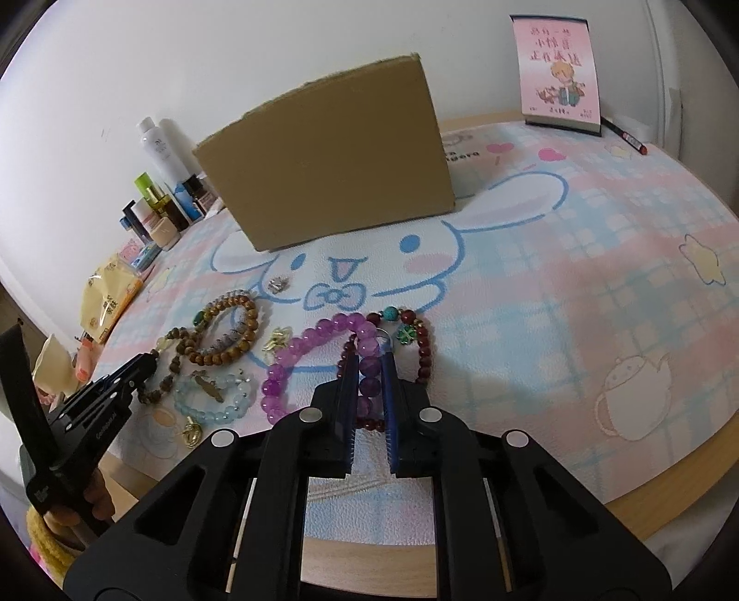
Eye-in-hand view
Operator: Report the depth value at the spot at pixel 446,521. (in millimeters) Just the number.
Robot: 43
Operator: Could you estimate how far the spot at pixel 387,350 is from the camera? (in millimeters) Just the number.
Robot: 129
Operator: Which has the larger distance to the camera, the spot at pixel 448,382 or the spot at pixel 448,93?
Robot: spot at pixel 448,93
